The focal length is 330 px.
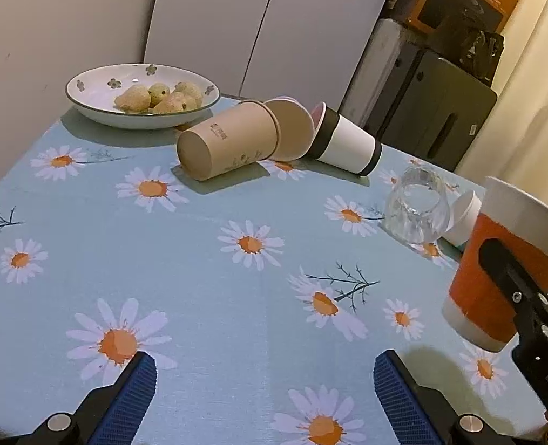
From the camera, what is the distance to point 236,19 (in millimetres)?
1330

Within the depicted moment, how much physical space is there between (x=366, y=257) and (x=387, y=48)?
1372 millimetres

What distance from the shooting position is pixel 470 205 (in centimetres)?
34.0

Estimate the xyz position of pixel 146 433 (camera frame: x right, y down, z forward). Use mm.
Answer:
(-66, 107, 137)

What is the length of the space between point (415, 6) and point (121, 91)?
1.25 metres

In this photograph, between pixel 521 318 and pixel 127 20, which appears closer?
pixel 521 318

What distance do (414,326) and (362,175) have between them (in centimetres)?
22.0

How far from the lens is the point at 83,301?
0.602 ft

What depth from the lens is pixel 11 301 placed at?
0.16 meters

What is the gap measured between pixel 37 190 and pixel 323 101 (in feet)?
5.17

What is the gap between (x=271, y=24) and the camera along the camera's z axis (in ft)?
4.46

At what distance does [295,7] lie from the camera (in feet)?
4.28

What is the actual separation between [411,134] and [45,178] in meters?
1.26

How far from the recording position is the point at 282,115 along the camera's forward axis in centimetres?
35.8

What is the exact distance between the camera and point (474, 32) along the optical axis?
3.078 ft

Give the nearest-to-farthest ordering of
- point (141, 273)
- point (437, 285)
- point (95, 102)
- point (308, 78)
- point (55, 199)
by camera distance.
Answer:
point (141, 273) < point (55, 199) < point (437, 285) < point (95, 102) < point (308, 78)

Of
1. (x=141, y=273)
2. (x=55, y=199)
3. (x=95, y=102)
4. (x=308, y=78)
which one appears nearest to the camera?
(x=141, y=273)

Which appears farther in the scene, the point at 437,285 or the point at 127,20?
the point at 127,20

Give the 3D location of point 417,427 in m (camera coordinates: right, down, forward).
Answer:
(0.040, 0.055, 0.072)

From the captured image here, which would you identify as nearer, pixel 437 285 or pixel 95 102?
pixel 437 285

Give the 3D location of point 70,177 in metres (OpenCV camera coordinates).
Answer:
(-0.187, -0.048, 0.267)

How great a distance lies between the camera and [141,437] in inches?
5.30

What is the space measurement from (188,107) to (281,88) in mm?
1324
